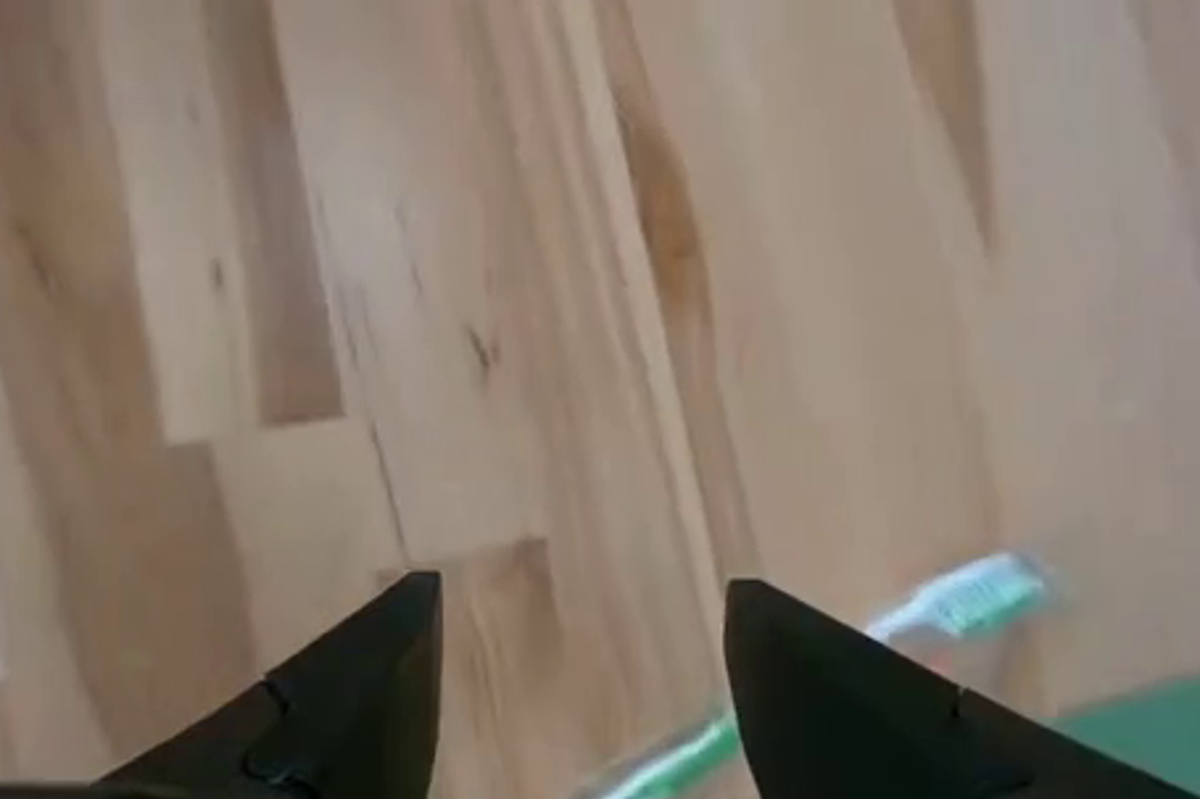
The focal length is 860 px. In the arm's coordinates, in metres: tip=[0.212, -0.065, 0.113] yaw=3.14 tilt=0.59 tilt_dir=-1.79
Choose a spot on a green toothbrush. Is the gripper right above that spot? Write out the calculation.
Green toothbrush: pixel (676, 768)
Spot straight below the gripper: (492, 655)
Offset right in the picture ~ 0.048 m
Offset up in the picture ~ -0.029 m
Picture right, in the arm's axes = (cos(yaw), sin(yaw)) = (cos(3.14), sin(3.14)) = (-1.000, 0.002)
Picture up, in the arm's axes = (-sin(yaw), cos(yaw)) = (-0.002, -1.000)
Move = offset right * picture right + offset up * picture up = 0.048 * (-1.000, 0.002) + (-0.029) * (-0.002, -1.000) = (-0.048, 0.029) m
Target = tip + move = (0.212, -0.065) + (-0.048, 0.029) = (0.164, -0.036) m
Length of the move = sqrt((-0.048)**2 + 0.029**2) = 0.056 m
Lined up (within 0.02 m)? 0.056 >= 0.02, so no
